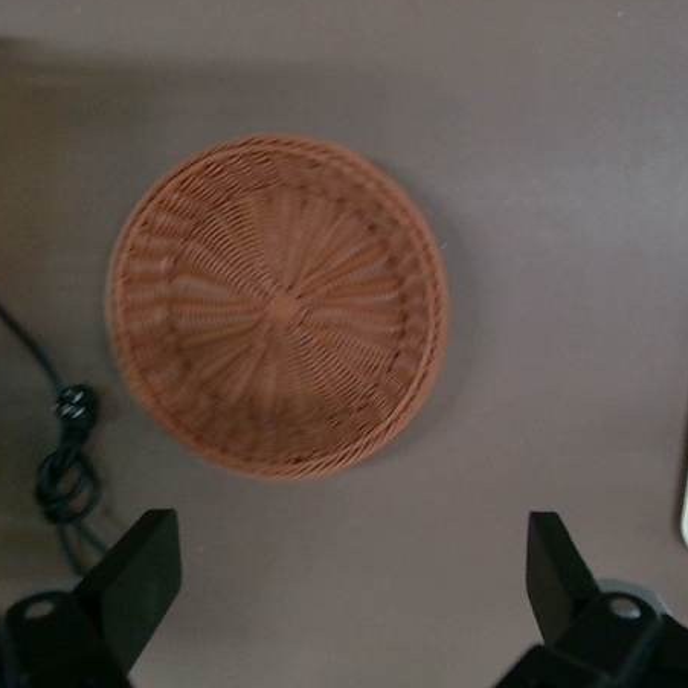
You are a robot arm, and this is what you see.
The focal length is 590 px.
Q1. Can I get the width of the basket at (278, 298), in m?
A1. 0.291

